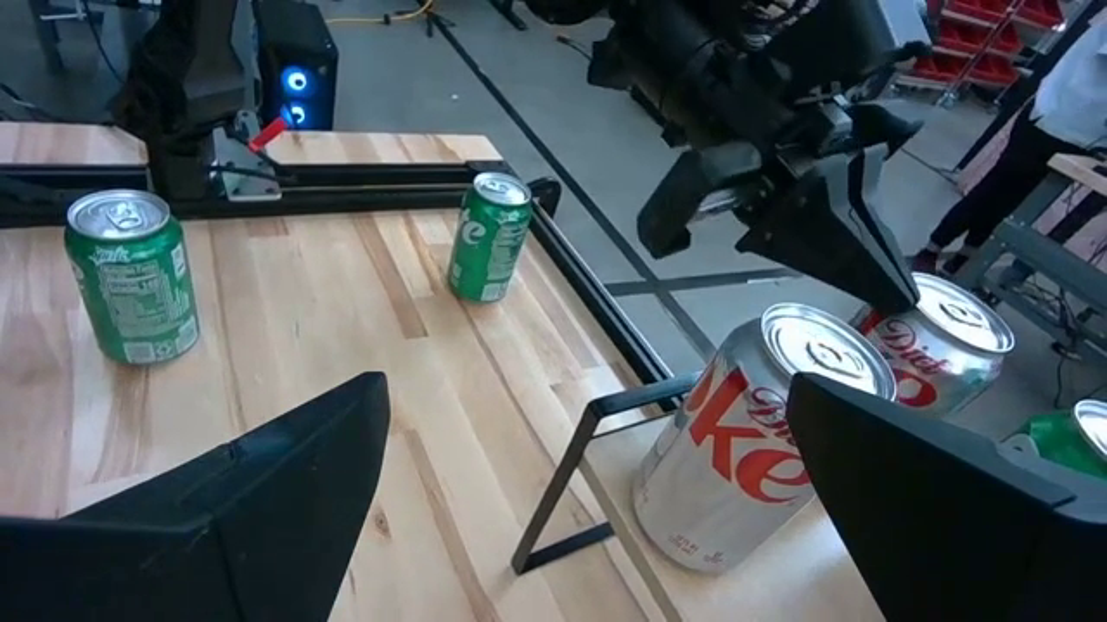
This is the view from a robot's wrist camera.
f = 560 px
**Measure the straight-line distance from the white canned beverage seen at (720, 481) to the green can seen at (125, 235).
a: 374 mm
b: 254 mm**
a

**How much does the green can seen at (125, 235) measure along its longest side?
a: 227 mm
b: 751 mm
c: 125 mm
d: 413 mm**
c

